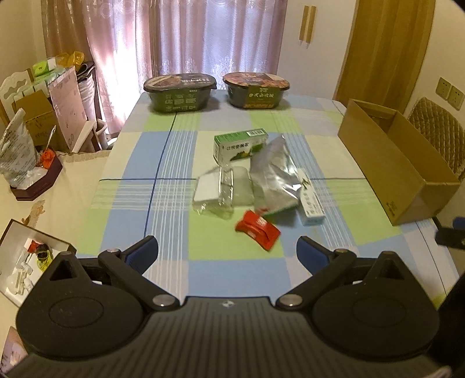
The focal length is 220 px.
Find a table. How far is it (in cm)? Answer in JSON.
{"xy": [163, 162], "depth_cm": 45.3}
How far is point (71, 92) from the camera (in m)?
0.936
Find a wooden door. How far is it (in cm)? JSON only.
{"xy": [386, 49], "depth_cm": 60.1}
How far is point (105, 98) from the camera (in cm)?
142.3
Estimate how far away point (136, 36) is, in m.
1.115
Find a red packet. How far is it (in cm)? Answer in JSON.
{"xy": [257, 229], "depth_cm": 33.5}
